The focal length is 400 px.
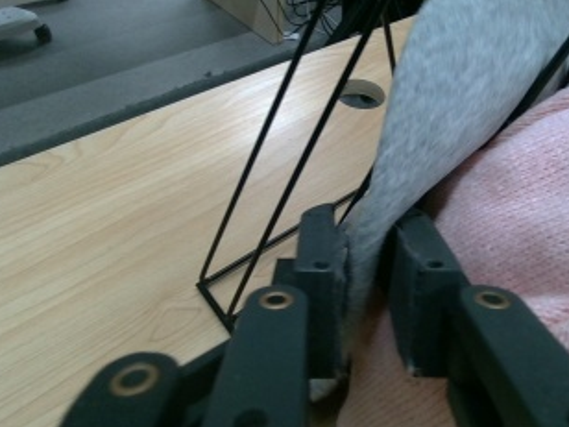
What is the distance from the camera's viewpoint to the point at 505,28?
0.272ft

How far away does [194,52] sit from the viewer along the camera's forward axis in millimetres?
1521

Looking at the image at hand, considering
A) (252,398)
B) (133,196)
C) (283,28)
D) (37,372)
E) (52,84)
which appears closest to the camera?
(252,398)

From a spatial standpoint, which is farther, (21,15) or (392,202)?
(21,15)

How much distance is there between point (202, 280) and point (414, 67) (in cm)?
19.5

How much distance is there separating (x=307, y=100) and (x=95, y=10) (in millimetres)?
1701

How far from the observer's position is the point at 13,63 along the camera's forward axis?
1.44 metres

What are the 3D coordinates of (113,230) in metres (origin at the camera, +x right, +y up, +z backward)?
(-0.112, -0.011, -0.276)

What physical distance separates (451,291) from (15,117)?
148.0cm

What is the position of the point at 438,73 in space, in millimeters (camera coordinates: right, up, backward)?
(32, 29, -81)

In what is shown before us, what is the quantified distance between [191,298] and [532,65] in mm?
211

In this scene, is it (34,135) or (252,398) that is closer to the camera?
(252,398)

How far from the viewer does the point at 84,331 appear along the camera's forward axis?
232 mm

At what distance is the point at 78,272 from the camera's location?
255 mm

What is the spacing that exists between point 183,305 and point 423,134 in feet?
0.64

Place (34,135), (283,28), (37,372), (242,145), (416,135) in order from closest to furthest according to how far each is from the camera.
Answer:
(416,135)
(37,372)
(242,145)
(34,135)
(283,28)

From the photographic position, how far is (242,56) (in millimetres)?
1519

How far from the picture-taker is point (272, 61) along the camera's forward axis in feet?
4.94

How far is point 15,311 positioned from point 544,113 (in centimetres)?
27.1

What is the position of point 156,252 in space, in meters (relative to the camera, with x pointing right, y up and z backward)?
(-0.082, -0.025, -0.265)

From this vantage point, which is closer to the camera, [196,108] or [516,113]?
[516,113]

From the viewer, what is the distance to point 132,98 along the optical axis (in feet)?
4.37

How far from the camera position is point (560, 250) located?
0.242 feet
